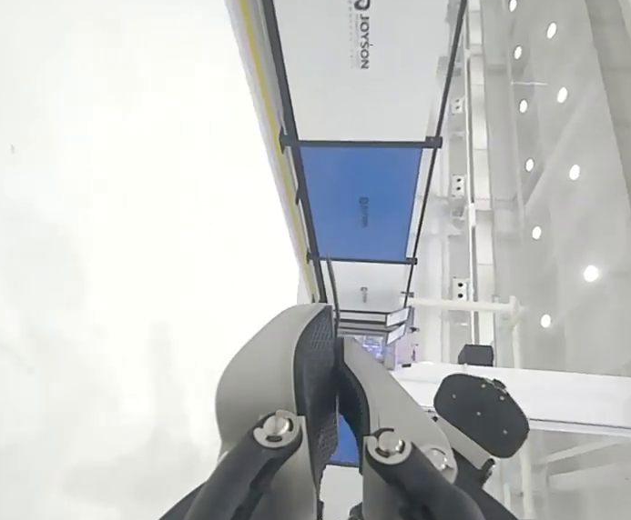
Let me know the depth of pixel (x=600, y=55). (Unit: feet) Answer: 16.9 ft
Let me know the depth of pixel (x=529, y=307). (Unit: feet) Answer: 16.4 ft
Let me know the depth of pixel (x=364, y=127). (Unit: feet) Answer: 7.3 ft
Let me know the depth of pixel (x=419, y=178). (Unit: feet) Answer: 7.8 ft
